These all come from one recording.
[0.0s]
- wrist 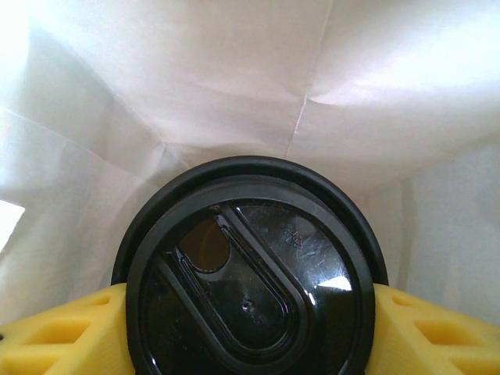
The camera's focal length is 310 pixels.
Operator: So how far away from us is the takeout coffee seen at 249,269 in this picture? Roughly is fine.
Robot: 9 cm
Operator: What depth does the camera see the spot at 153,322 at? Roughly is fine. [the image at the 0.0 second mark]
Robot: 8 cm
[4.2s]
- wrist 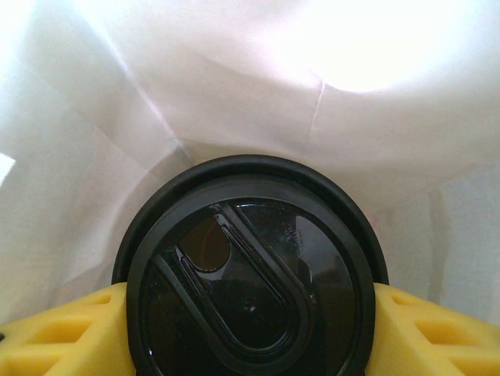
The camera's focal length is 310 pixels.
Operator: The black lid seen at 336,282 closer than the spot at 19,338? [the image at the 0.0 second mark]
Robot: no
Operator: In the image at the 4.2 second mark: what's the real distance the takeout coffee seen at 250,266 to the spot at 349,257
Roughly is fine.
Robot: 3 cm
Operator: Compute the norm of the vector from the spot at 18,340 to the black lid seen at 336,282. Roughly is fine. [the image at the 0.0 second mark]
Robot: 8 cm
